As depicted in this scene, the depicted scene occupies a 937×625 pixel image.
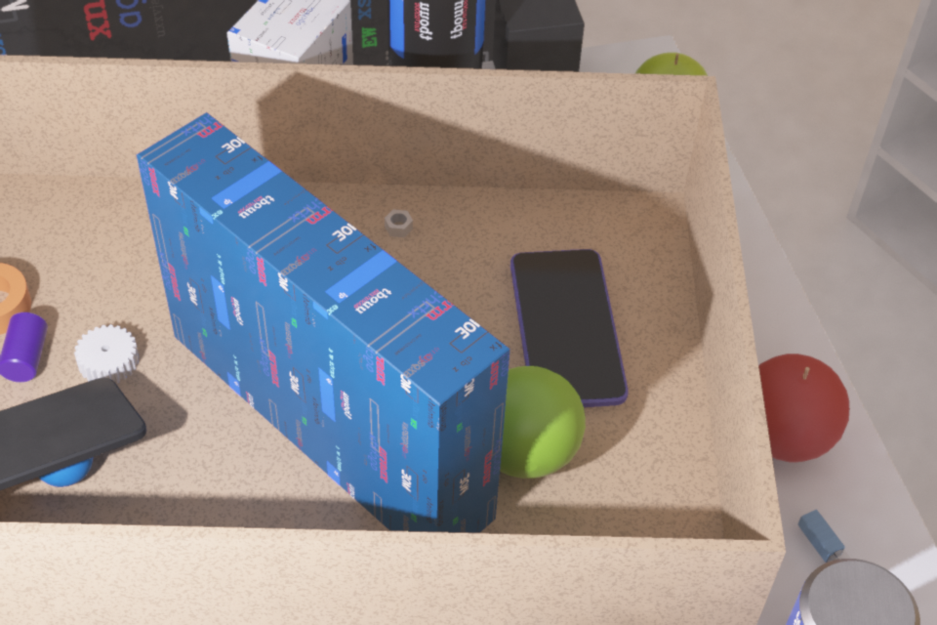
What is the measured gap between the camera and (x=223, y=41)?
1531 millimetres

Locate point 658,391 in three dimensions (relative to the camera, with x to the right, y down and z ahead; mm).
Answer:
(136, 56, 1018)

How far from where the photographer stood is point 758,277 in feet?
3.58

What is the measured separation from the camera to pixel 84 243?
1.09 m

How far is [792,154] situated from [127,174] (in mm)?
1543

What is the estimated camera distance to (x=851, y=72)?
2.57 metres

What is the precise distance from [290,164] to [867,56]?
1745 millimetres

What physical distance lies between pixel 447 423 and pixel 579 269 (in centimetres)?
31.0

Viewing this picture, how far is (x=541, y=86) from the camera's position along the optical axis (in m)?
1.06

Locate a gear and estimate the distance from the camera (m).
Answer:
(106,354), 1.005 m

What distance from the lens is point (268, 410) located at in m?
0.98

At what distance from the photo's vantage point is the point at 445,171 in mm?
1127

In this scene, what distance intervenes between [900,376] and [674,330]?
119.3 cm

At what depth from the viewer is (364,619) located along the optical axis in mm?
874

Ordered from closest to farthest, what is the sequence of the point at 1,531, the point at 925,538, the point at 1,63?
the point at 1,531
the point at 925,538
the point at 1,63

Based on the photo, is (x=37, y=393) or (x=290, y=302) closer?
(x=290, y=302)

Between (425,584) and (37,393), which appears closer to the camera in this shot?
(425,584)

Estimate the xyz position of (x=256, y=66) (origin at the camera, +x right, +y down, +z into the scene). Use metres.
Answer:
(-0.156, -0.181, 1.049)

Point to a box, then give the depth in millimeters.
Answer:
(327,334), 833 millimeters
